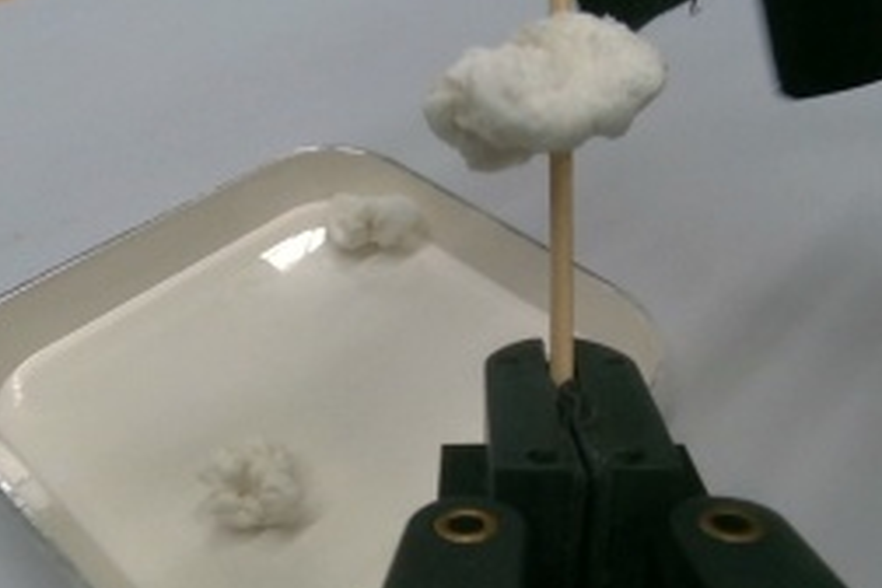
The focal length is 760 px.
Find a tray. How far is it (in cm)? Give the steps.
Location: (215, 334)
Endpoints: (62, 554), (460, 200)
Apparent size = sqrt((460 - 62)^2 + (554 - 200)^2) = 533 px
Actual size ≈ 14.9 cm
Distance from the camera = focal length * actual size / apparent size = 760 * 14.9 / 533 = 21.2 cm
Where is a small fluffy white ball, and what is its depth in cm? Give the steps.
Location: (250, 502)
Endpoints: (211, 486), (299, 486)
Apparent size = 299 - 211 = 88 px
Actual size ≈ 2.0 cm
Distance from the camera = focal length * actual size / apparent size = 760 * 2.0 / 88 = 17.3 cm
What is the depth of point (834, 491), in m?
0.198
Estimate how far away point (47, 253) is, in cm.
24.6
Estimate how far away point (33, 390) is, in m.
0.206
